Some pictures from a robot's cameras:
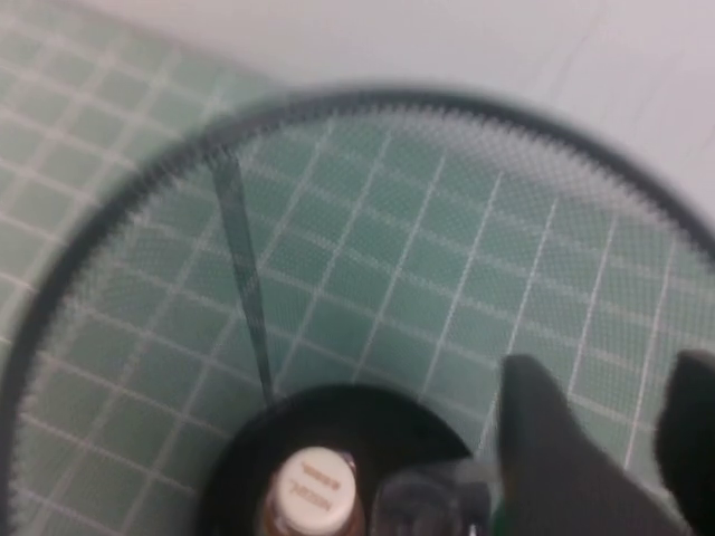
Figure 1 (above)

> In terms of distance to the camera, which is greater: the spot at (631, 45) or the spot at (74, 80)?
The spot at (74, 80)
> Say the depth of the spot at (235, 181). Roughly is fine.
57 cm
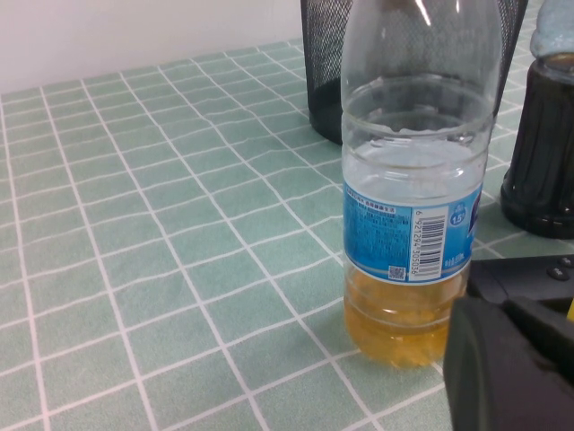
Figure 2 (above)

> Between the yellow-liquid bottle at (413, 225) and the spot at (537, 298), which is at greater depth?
The spot at (537, 298)
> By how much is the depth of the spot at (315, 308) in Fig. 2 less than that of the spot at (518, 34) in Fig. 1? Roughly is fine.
6 cm
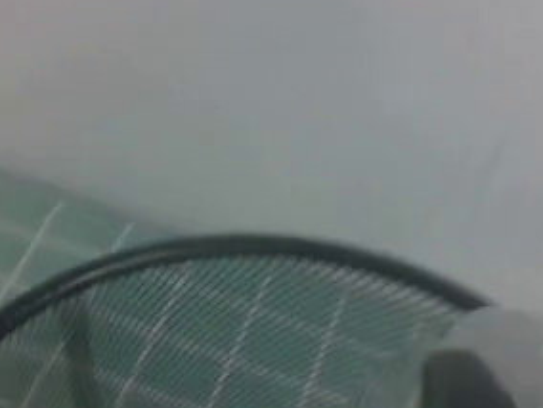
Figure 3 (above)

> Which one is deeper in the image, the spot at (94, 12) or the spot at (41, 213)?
The spot at (41, 213)
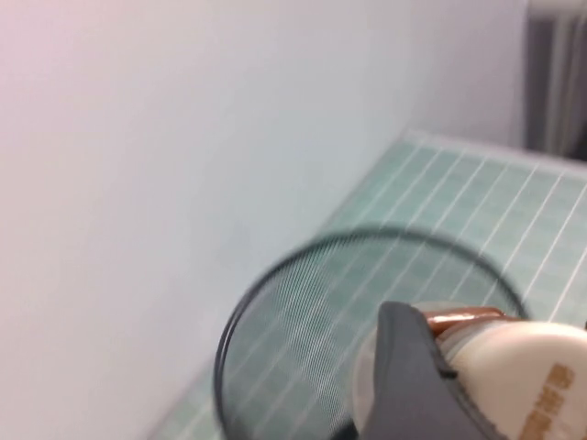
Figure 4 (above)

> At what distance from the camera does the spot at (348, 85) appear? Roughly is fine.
78 cm
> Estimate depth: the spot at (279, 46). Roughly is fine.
65 cm
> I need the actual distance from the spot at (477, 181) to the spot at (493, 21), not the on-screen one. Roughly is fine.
38 cm
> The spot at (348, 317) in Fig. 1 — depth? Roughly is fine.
52 cm
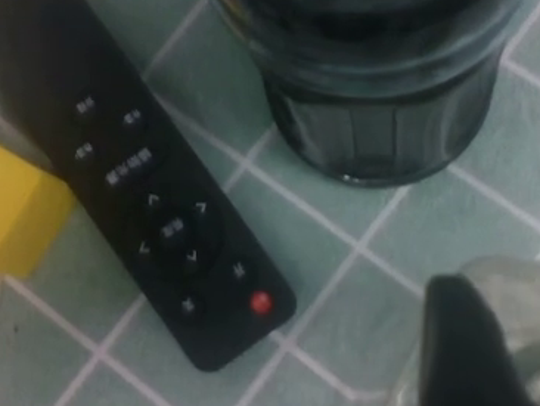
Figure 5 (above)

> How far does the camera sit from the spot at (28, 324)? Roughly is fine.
30 cm
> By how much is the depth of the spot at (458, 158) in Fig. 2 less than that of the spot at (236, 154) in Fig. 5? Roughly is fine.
8 cm
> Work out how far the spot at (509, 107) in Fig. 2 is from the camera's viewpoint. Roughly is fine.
56 cm
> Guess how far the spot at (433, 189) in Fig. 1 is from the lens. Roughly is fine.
56 cm
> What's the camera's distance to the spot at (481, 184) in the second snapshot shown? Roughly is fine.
24 cm
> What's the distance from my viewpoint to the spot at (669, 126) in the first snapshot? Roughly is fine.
41 cm
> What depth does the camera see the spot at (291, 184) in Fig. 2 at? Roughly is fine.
45 cm
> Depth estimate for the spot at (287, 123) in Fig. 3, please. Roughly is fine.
59 cm
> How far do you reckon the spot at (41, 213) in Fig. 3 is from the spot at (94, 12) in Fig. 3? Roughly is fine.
23 cm
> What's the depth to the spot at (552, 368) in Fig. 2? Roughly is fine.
9 cm
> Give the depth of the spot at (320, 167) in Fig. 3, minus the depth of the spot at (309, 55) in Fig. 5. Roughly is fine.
43 cm
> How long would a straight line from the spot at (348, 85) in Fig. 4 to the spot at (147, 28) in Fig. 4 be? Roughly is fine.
35 cm
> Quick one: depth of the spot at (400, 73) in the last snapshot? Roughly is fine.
17 cm
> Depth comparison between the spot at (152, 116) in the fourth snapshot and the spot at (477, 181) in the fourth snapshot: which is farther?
The spot at (477, 181) in the fourth snapshot
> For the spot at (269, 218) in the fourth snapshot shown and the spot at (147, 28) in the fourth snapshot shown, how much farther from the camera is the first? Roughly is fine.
25 cm
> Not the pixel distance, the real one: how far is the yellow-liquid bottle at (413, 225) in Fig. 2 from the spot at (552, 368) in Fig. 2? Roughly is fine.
15 cm
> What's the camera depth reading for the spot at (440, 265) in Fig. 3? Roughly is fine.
62 cm
